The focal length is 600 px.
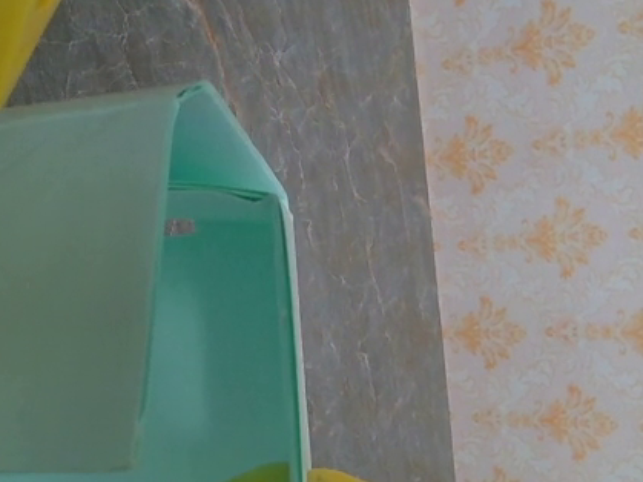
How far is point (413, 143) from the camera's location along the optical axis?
0.459m

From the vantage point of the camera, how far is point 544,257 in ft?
1.502

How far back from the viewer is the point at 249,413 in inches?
5.11

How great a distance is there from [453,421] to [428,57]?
298 millimetres

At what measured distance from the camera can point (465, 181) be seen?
0.478 m

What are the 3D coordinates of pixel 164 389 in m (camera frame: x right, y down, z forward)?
(-0.035, 0.033, 0.133)

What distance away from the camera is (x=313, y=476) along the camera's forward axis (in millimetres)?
84

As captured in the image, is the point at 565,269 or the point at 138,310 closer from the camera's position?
the point at 138,310

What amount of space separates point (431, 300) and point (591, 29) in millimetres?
225

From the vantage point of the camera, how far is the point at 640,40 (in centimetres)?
41.7

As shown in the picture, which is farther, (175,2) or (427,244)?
(427,244)

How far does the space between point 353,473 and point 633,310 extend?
0.245m

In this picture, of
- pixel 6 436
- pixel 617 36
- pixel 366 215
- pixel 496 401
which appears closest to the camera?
pixel 6 436

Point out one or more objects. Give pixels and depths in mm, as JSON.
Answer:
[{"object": "box", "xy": [229, 369], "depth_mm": 132}]

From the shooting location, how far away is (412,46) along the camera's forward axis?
0.473m

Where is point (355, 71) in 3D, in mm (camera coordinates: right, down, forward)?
(21, -103, 373)

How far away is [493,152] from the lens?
1.531 ft
